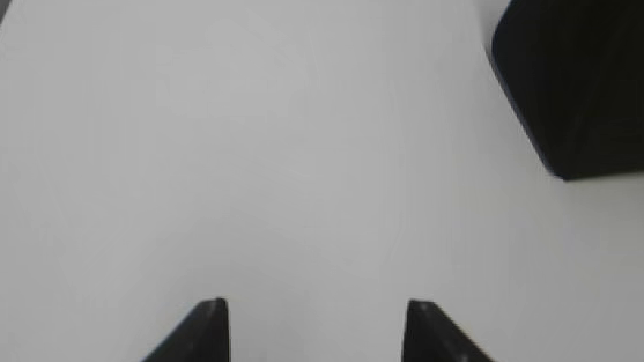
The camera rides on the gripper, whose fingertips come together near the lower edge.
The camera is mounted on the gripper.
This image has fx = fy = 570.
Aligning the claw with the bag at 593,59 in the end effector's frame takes 18 centimeters to the right and 2 centimeters up.
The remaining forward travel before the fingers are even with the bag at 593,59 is 27 centimeters.
